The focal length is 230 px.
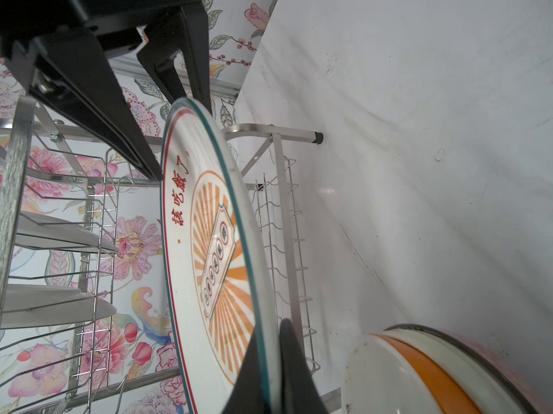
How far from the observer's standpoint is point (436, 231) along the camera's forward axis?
0.204 metres

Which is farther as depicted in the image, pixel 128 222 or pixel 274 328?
pixel 128 222

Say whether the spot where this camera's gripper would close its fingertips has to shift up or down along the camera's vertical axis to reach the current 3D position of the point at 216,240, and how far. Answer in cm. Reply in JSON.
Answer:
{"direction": "up", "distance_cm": 2.9}

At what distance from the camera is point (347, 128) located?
11.77 inches

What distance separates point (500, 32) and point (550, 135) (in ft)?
0.257

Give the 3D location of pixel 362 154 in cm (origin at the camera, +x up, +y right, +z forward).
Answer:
(5.9, 10.2, 27.8)

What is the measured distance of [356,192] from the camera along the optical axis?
28.5 centimetres

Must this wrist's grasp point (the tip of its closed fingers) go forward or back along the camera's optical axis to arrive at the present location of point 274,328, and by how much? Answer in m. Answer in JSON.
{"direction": "back", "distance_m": 0.025}

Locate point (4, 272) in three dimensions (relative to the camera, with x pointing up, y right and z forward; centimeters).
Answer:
(-4.6, -20.4, 17.3)

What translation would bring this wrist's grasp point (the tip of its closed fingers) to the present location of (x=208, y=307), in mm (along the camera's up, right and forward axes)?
(-22, -49, 80)

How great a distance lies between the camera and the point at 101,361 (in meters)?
0.512

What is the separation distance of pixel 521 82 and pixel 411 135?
77 millimetres

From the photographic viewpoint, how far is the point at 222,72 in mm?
748

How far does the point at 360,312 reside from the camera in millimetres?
280

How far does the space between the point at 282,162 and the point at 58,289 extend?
0.278 meters

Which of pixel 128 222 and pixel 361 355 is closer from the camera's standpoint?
pixel 361 355

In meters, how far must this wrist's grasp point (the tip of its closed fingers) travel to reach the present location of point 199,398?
0.117

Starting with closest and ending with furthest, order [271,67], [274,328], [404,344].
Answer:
1. [274,328]
2. [404,344]
3. [271,67]

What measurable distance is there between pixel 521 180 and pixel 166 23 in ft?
0.809

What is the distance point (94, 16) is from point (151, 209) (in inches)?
23.67

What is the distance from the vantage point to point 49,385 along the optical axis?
0.468m

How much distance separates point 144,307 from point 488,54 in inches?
27.89

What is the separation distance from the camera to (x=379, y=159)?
0.255m

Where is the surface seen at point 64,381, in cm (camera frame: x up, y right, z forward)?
(-33.3, -43.4, 47.8)

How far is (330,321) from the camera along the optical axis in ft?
1.079

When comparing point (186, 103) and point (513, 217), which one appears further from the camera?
point (513, 217)

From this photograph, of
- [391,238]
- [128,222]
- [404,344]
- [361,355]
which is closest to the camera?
[404,344]
